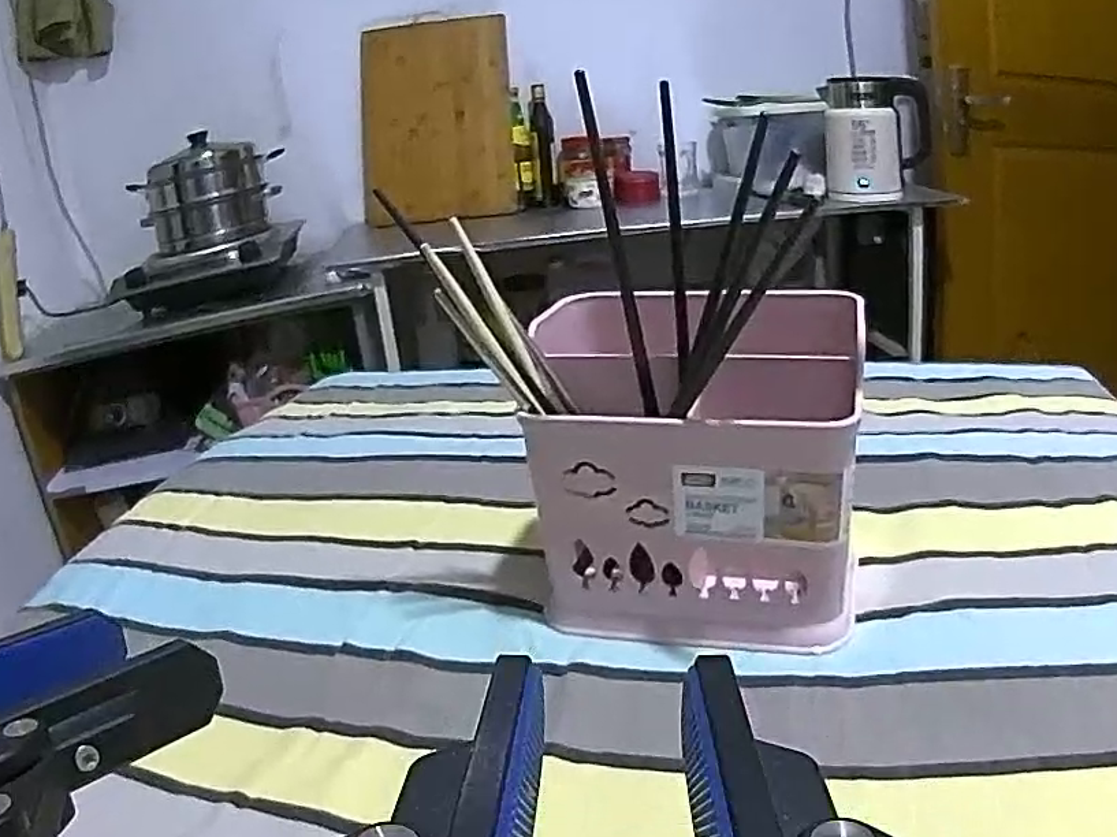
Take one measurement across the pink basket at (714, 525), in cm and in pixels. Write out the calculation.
Actual size ≈ 13.7 cm
Opposite edges: (528, 458), (850, 473)
Apparent size = √((850 − 528)² + (473 − 458)²) = 322 px
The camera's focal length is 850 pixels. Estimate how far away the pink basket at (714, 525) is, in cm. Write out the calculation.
Distance = focal length × actual size / apparent size = 850 × 13.7 / 322 = 36.2 cm
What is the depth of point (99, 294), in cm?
161.4
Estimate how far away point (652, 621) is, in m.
0.383
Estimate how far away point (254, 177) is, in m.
1.400
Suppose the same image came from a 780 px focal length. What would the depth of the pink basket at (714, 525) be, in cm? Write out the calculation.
Distance = focal length × actual size / apparent size = 780 × 13.7 / 322 = 33.2 cm
